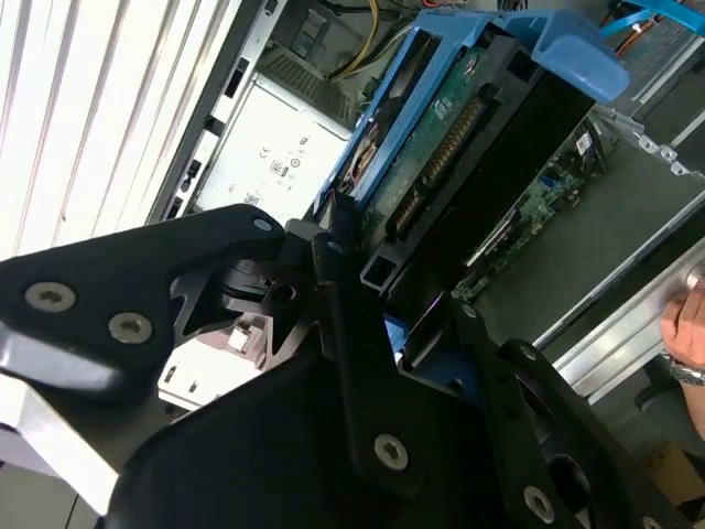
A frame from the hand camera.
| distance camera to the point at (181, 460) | 5.6cm. |
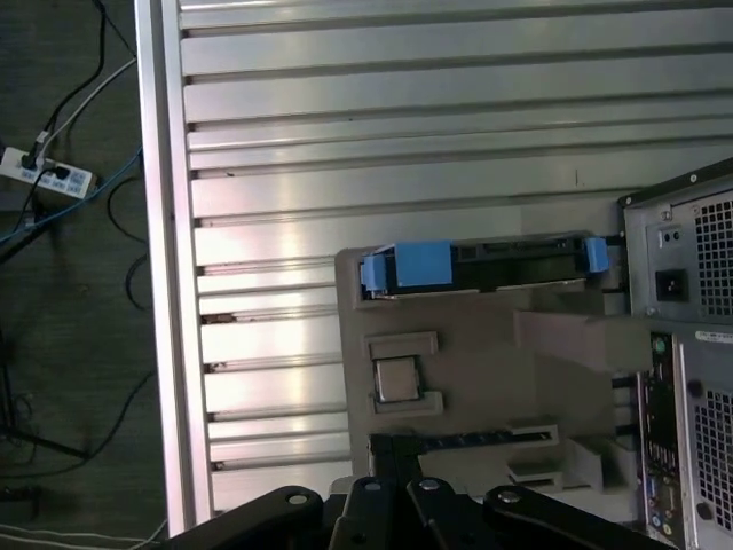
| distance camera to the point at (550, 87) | 38.4cm. |
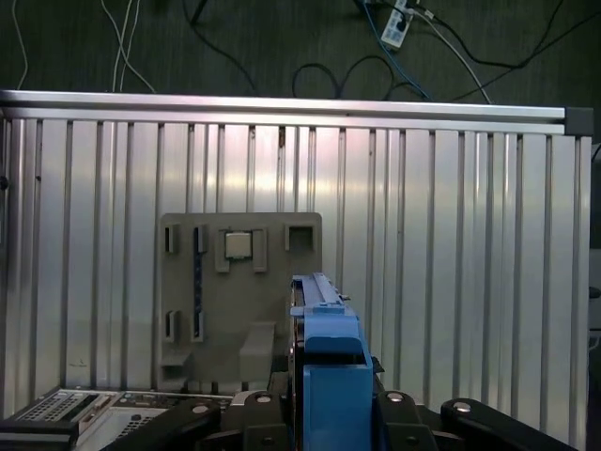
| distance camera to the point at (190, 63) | 133.7cm. |
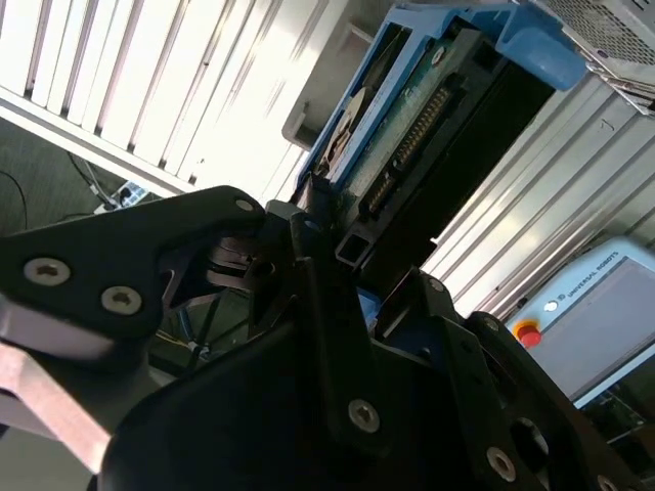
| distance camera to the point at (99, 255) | 7.3cm. |
